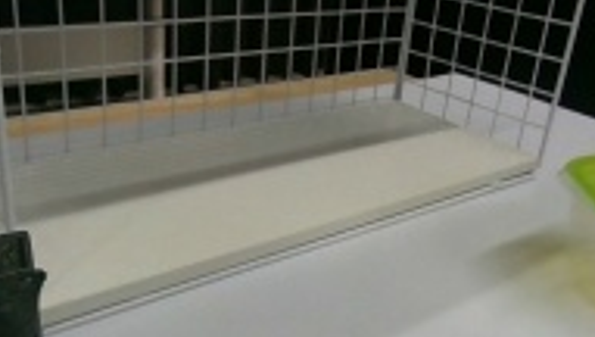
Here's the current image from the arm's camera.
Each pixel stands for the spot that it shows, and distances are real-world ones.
Question: Determine the distance from the point at (126, 160) to the point at (51, 163).
Answer: I'd say 1.8in.

Question: Determine the distance from the point at (210, 251) to the point at (244, 182).
Answer: I'd say 3.5in.

Question: Determine the distance from the point at (213, 145) to the point at (138, 257).
Answer: I'd say 6.2in.

